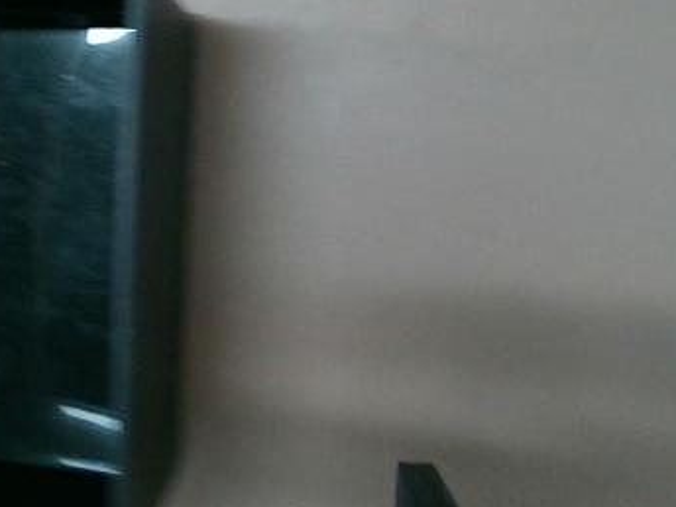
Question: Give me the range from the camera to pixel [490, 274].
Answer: 0.336 meters.

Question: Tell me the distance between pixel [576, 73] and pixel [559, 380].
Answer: 0.128 meters.

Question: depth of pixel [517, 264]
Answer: 0.334 meters.

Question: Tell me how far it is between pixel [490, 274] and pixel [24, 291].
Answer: 0.215 meters.

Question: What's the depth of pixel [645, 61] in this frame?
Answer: 0.321 meters.

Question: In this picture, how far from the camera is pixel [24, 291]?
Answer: 0.351 meters.

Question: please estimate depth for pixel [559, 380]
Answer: 0.337 meters.

